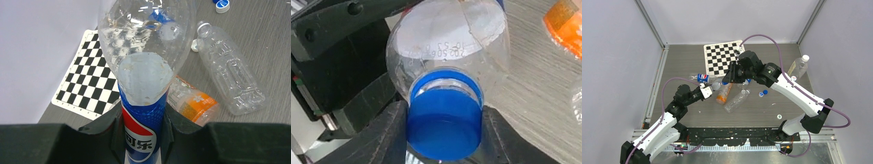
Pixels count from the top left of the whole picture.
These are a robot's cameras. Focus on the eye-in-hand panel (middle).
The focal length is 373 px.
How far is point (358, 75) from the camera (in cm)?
25.6
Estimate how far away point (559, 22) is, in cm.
34.1
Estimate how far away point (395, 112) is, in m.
0.132
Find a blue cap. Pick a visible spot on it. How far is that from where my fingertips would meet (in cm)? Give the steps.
Where the fingertips would meet: at (443, 113), depth ≈ 14.9 cm
Blue cap: at (446, 123), depth ≈ 13.8 cm
Forward = object depth − fingertip depth = 13.8 − 14.9 = -1.1 cm
Right of the fingertips ≈ 0.1 cm
Down from the fingertips ≈ 0.2 cm
Distance = √(forward² + right² + down²) = √((-1.1)² + 0.1² + 0.2²) = 1.1 cm
